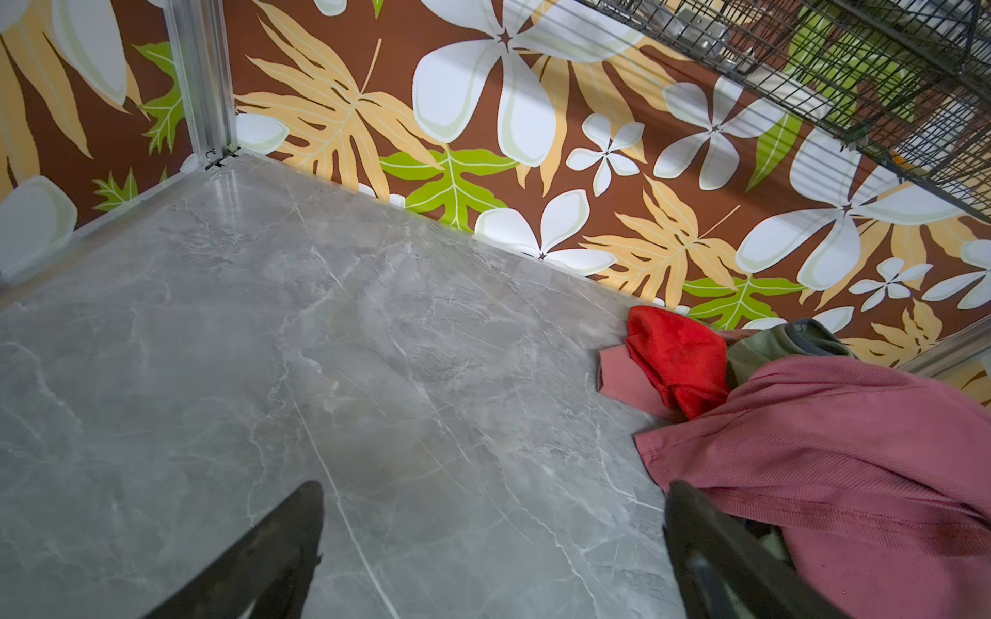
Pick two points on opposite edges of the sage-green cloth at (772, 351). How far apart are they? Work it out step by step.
Actual span ≈ 13.2 cm
Edge pixels: (727, 364), (834, 335)
Span in the image = √((834 - 727)² + (364 - 335)²) = 111 px
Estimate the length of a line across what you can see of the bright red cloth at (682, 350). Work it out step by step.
Actual span ≈ 9.6 cm
Edge pixels: (647, 376), (711, 330)
Span in the image = √((711 - 647)² + (376 - 330)²) = 79 px
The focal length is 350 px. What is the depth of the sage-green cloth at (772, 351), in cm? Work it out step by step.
Depth = focal length × actual span / span in the image = 350 × 13.2 / 111 = 41.6 cm
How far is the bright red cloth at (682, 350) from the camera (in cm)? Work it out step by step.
Depth = focal length × actual span / span in the image = 350 × 9.6 / 79 = 42.5 cm
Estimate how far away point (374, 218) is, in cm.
44.9
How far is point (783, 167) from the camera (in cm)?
45.1
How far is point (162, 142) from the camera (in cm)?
40.4
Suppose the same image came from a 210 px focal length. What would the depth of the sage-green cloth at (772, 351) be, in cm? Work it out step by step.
Depth = focal length × actual span / span in the image = 210 × 13.2 / 111 = 25.0 cm
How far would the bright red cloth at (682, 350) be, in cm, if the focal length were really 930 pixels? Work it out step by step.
Depth = focal length × actual span / span in the image = 930 × 9.6 / 79 = 113.0 cm
